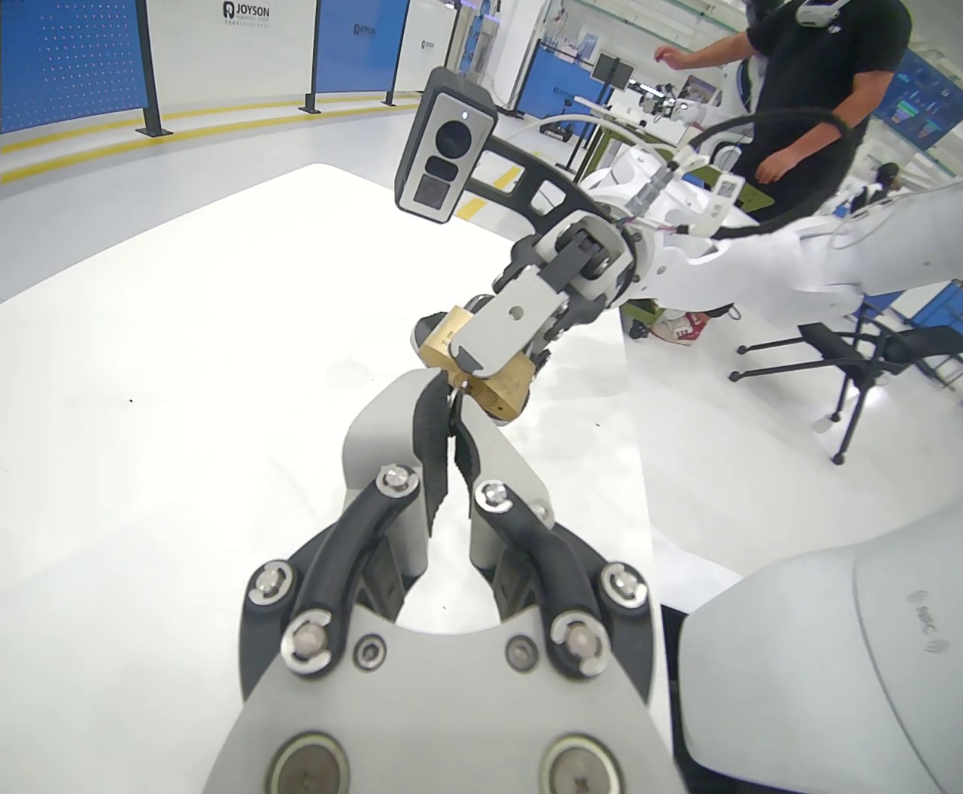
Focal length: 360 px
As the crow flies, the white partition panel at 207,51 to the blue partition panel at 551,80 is 4.235 metres.
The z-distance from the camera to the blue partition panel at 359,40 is 2.873 metres.
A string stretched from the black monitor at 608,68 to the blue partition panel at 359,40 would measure 2.368 metres.
